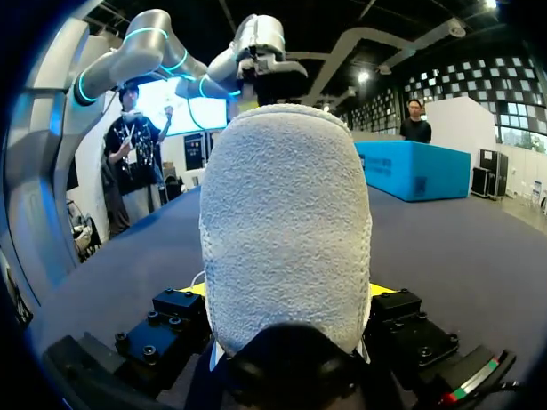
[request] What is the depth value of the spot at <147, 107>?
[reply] around 56.9 inches
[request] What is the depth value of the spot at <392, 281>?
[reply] around 5.4 inches
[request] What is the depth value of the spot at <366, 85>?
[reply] around 206.6 inches
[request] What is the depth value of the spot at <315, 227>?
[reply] around 2.3 inches
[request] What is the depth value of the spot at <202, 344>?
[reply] around 2.7 inches
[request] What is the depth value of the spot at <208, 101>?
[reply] around 64.2 inches
